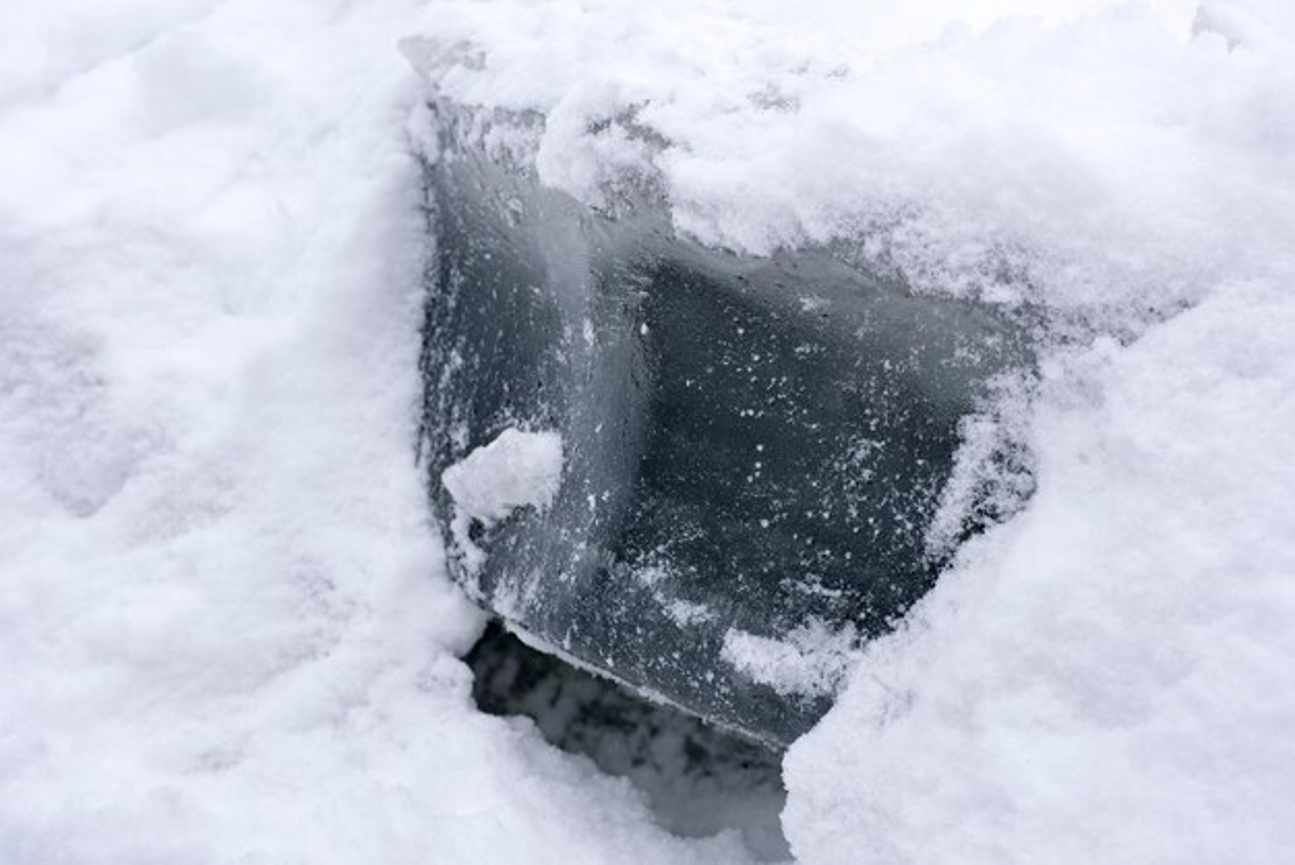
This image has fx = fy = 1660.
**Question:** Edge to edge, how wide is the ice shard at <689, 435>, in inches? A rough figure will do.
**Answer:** Roughly 12 inches.

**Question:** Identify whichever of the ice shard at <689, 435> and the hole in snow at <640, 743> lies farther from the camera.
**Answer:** The hole in snow.

